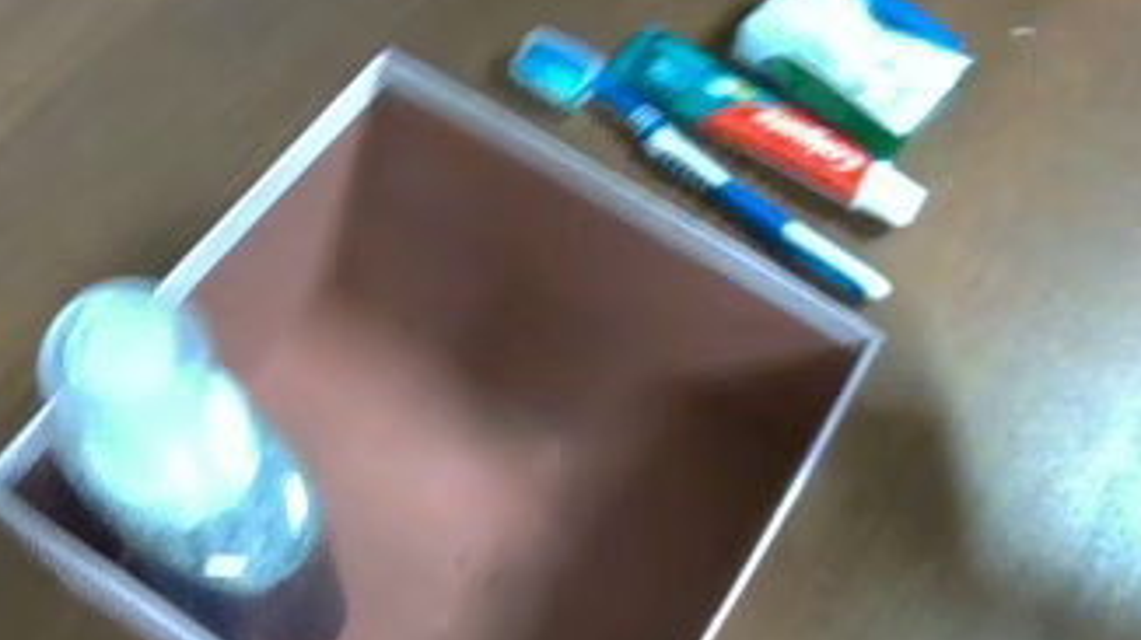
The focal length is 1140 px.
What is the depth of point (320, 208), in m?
0.396
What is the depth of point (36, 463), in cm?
31.6
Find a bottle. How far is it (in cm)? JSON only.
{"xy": [183, 470], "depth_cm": 27.7}
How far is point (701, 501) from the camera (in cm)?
42.6
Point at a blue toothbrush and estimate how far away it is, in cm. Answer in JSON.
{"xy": [554, 68], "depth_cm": 49.1}
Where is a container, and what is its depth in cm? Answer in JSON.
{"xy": [547, 375], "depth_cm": 44.3}
